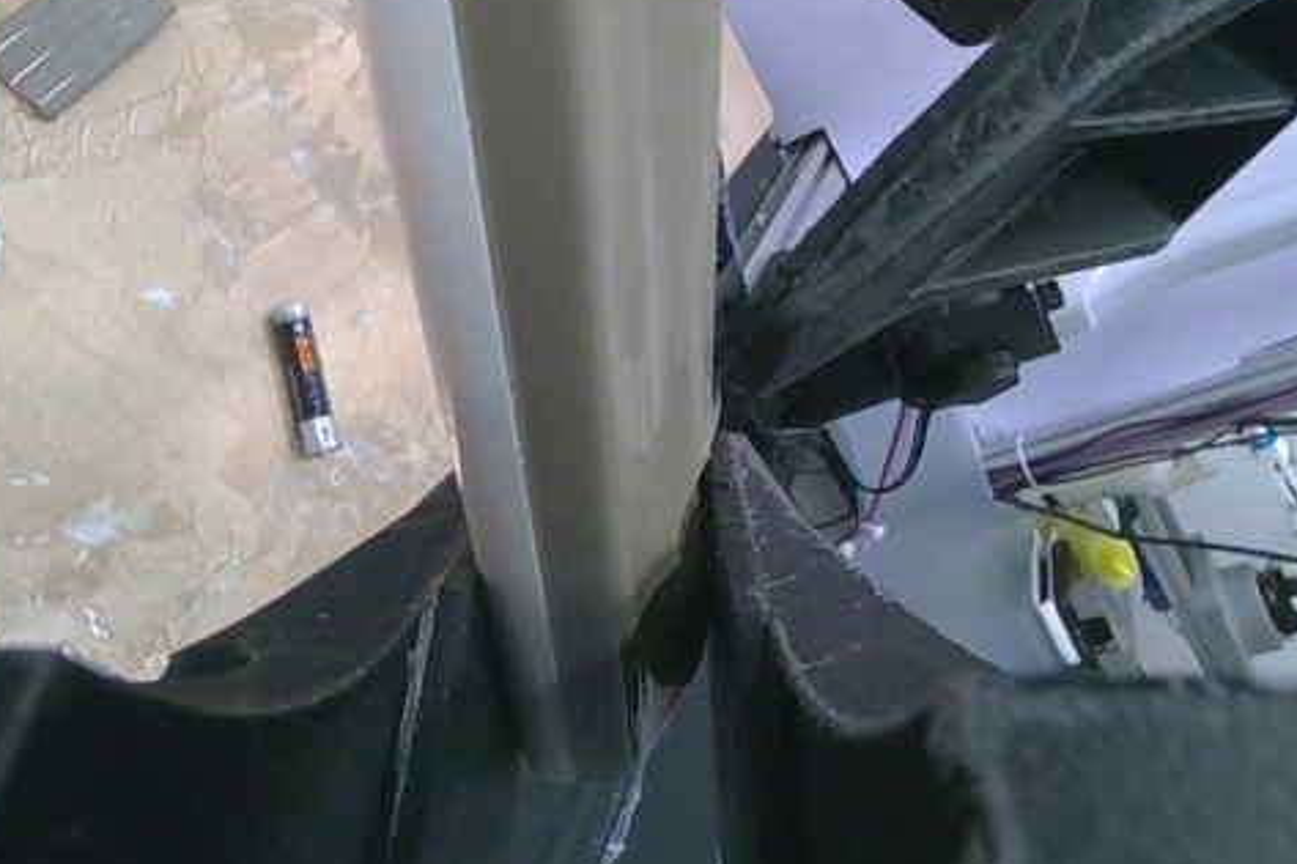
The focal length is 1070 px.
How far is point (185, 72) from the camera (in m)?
0.30
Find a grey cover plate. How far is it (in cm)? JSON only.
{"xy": [80, 26], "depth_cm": 27.9}
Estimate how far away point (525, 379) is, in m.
0.07
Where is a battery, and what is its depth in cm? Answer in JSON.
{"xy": [294, 336], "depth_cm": 29.6}
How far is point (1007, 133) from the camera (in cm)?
9.1
